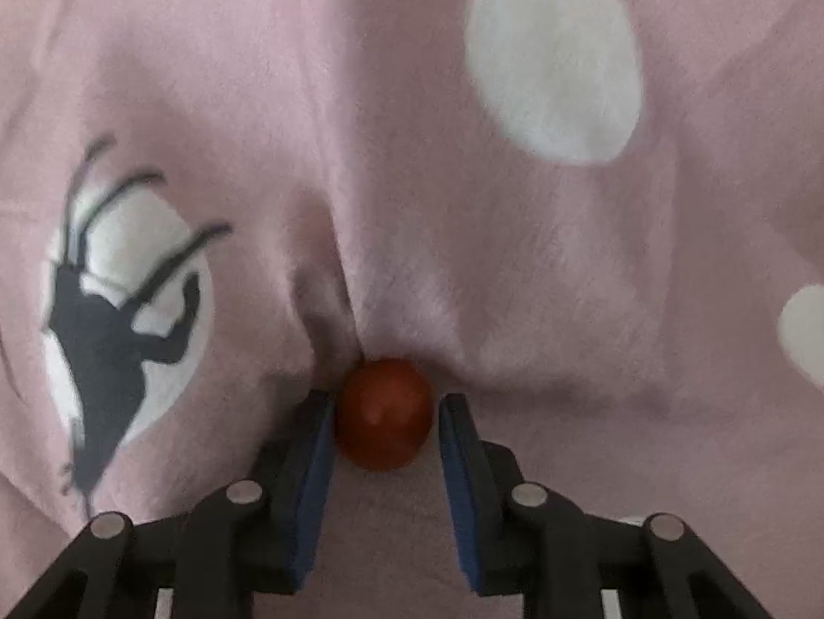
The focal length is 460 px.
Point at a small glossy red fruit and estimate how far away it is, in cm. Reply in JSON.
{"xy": [385, 402], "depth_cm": 10.6}
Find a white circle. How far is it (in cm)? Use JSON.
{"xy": [551, 43], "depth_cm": 10.0}
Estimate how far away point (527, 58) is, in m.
0.099
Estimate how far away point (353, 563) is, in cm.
10.4
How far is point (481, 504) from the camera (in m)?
0.075
